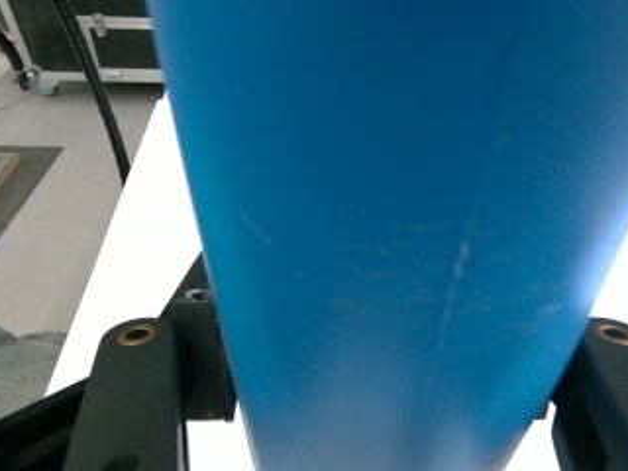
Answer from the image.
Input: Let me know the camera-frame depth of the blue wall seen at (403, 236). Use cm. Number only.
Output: 4.4
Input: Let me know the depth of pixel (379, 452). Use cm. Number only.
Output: 6.8
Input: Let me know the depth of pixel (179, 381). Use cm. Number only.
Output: 6.4
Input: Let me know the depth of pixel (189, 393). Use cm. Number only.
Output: 7.9
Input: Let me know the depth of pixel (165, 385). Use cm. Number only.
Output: 6.2
